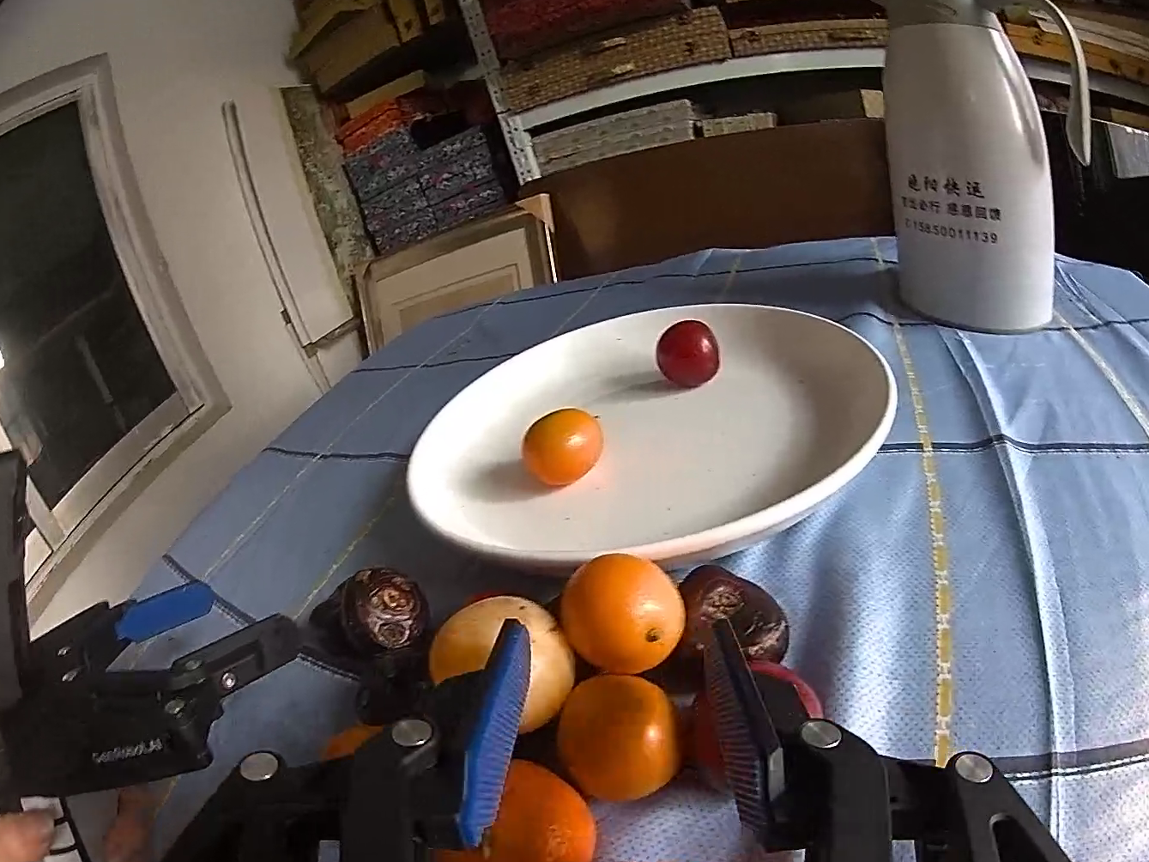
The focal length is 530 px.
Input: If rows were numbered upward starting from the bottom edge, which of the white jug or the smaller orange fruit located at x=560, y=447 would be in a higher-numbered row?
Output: the white jug
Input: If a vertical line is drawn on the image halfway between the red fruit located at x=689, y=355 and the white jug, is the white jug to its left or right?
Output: right
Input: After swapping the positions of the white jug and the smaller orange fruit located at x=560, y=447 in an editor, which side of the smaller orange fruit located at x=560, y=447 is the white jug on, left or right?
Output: left
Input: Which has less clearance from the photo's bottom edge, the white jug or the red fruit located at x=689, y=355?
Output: the red fruit
